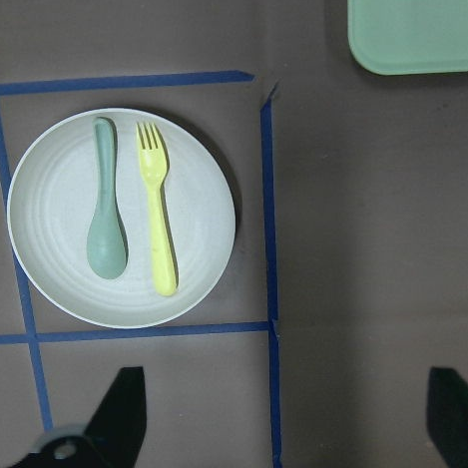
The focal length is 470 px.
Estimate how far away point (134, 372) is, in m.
0.13
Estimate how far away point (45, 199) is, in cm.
42.7
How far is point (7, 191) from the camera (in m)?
0.43
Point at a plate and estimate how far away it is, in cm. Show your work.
Position in the image: (52, 189)
Opposite edges: (7, 218), (234, 218)
Span in pixels = 234 - 7 = 227 px
True span ~ 20.1 cm
Distance = focal length * true span / span in pixels = 470 * 20.1 / 227 = 41.6 cm
